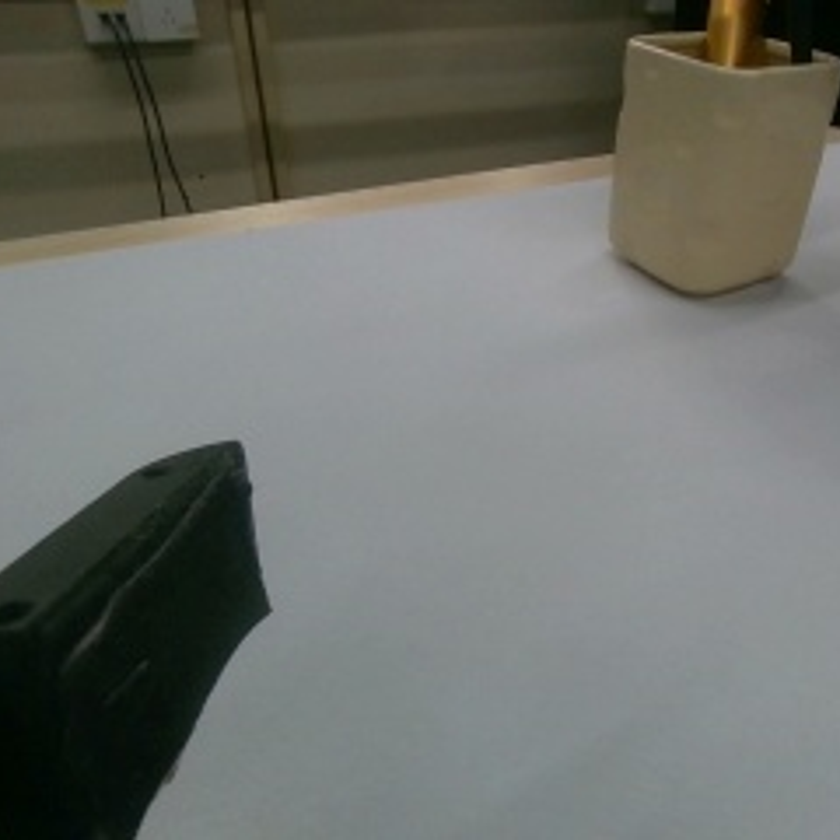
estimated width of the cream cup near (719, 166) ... 9.7 cm.
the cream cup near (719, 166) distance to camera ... 33.6 cm.
